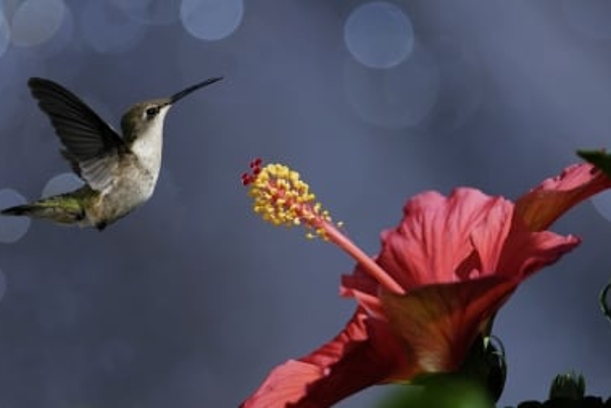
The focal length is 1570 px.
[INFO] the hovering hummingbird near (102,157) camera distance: 0.54 m
